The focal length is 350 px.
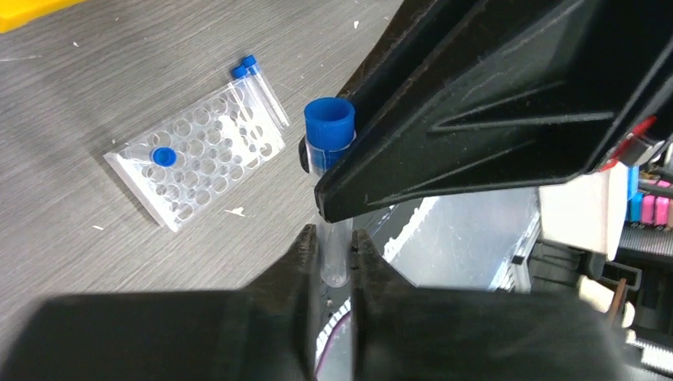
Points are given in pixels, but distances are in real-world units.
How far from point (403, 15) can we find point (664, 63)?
0.193 feet

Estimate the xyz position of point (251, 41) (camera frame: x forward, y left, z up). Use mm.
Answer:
(352, 85, 149)

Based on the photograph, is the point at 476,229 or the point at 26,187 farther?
the point at 476,229

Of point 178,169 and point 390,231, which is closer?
point 178,169

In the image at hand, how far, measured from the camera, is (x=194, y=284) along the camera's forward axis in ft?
1.102

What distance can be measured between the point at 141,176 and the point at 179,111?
66 millimetres

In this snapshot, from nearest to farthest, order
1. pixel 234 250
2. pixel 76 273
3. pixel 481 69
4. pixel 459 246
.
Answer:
pixel 481 69
pixel 76 273
pixel 234 250
pixel 459 246

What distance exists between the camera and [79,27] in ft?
0.842

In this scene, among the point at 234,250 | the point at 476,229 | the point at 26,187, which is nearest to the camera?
the point at 26,187

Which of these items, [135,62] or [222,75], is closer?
[135,62]

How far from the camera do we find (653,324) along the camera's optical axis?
2582 mm

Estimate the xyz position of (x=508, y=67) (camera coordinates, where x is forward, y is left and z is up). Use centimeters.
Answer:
(8.0, -4.0, 2.8)

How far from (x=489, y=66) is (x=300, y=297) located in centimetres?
6.5

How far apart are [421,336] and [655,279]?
12.615 feet

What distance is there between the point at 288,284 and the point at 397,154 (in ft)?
0.135

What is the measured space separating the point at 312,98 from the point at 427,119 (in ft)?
1.141

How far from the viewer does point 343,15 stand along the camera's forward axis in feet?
1.420

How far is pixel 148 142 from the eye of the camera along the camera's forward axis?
290 millimetres

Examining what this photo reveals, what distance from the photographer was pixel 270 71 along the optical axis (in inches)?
14.59

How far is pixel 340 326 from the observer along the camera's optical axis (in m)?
0.477

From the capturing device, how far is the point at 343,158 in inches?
3.43

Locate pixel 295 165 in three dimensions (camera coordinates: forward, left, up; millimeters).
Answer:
(407, 47, 29)

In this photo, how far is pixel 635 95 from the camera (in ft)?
0.267
